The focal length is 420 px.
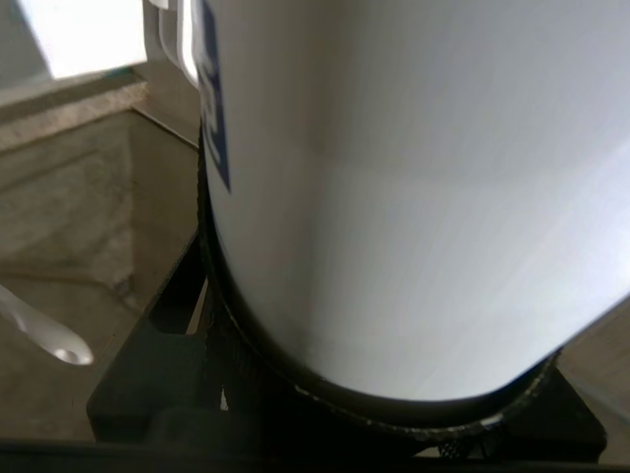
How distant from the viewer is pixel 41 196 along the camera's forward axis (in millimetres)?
733

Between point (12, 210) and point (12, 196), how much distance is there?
30mm

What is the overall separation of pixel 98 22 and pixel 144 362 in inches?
10.43

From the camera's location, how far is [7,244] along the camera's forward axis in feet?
2.393

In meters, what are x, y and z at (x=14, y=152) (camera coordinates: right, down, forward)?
(-0.462, -0.128, 0.612)

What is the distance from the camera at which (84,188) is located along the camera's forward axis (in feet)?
2.659

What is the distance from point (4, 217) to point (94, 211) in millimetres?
191

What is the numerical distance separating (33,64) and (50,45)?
0.015 meters

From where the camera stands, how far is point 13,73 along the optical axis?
0.231m

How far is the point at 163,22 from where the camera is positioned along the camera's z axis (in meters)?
0.274

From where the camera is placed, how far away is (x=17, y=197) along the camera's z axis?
0.693 meters

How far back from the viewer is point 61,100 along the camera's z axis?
646 millimetres

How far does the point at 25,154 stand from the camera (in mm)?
629

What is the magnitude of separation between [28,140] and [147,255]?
18.20 inches

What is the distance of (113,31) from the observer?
0.270 m

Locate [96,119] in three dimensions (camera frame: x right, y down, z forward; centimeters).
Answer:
(-37.7, -20.1, 70.1)

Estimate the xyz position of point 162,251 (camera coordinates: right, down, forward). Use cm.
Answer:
(-37.1, 3.7, 99.8)
